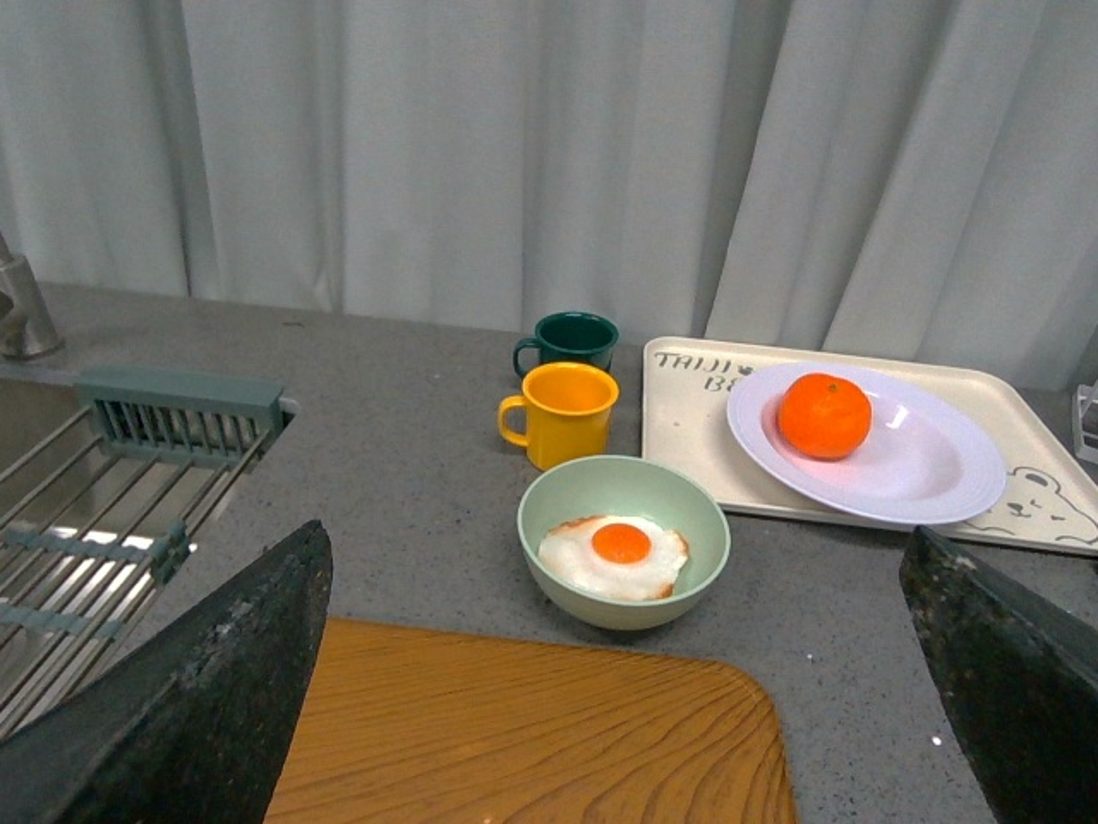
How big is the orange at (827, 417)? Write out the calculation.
Physical size: about 7.1 cm
Endpoints: (782, 402), (868, 431)
Size in pixels = sqrt((868 - 782)^2 + (431 - 402)^2) = 91 px
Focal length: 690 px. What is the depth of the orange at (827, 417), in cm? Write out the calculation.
Depth = focal length * physical size / size in pixels = 690 * 7.1 / 91 = 53.8 cm
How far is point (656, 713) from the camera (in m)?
0.371
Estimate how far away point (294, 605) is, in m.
0.085
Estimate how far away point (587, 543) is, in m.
0.457
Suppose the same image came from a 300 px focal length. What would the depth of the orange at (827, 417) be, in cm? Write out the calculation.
Depth = focal length * physical size / size in pixels = 300 * 7.1 / 91 = 23.4 cm
